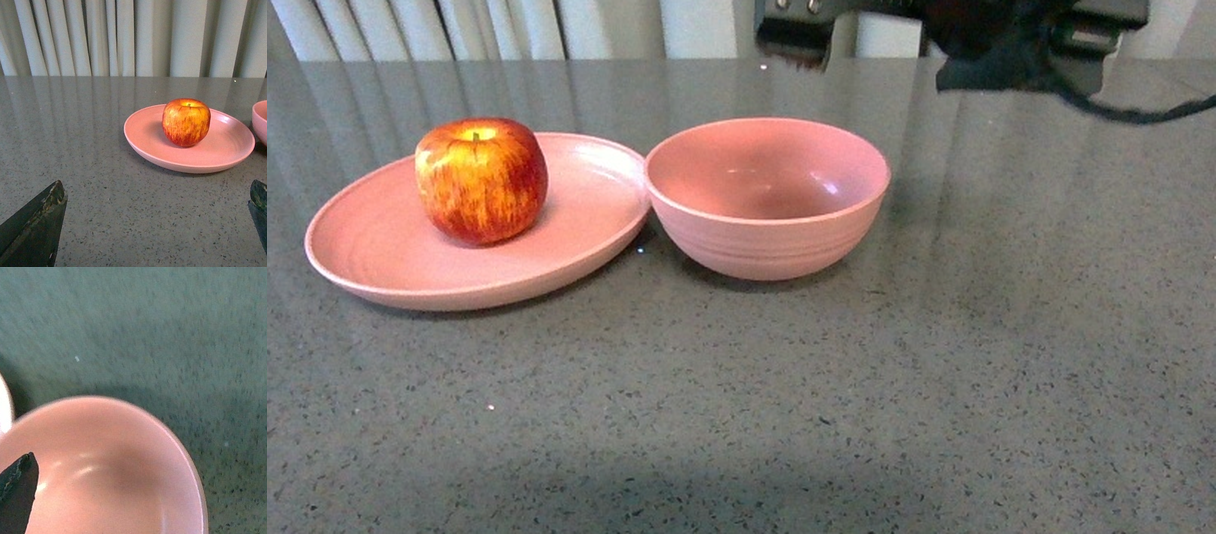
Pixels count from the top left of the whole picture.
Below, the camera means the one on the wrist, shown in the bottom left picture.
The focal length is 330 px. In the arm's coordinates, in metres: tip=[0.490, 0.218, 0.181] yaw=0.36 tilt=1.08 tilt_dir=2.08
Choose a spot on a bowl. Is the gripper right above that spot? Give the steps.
Bowl: at (106, 490)
Where the gripper would land: (184, 507)
Error right in the image ~ -0.054 m
Error up in the image ~ 0.019 m
Image right, in the arm's axes = (cos(yaw), sin(yaw)) = (cos(0.36), sin(0.36)) = (0.936, 0.352)
Image up, in the arm's axes = (-sin(yaw), cos(yaw)) = (-0.352, 0.936)
Move = error right * image right + error up * image up = -0.054 * (0.936, 0.352) + 0.019 * (-0.352, 0.936) = (-0.057, -0.001) m
Target = tip + move = (0.490, 0.218) + (-0.057, -0.001) = (0.433, 0.217) m
Distance to move = sqrt((-0.057)**2 + (-0.001)**2) = 0.057 m
Lined up (within 0.02 m)? 0.057 >= 0.02, so no
